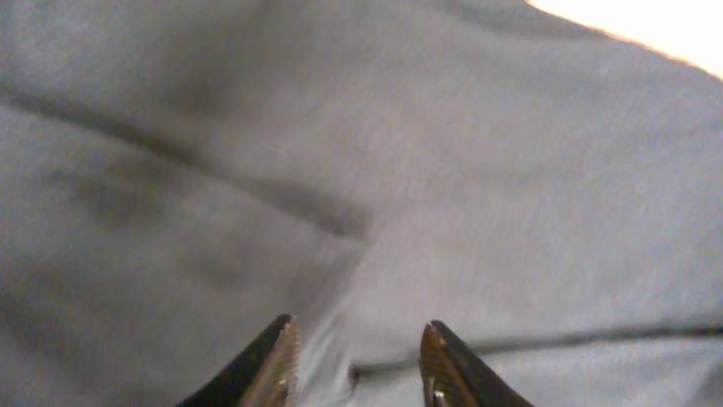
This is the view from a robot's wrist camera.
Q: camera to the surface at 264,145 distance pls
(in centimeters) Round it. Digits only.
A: 16
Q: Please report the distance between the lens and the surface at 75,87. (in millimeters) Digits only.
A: 138
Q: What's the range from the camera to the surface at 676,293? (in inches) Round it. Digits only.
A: 11
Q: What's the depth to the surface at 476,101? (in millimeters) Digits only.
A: 188
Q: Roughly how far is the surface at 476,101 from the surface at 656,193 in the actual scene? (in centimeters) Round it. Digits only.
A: 16
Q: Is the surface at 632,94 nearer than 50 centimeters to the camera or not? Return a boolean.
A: true
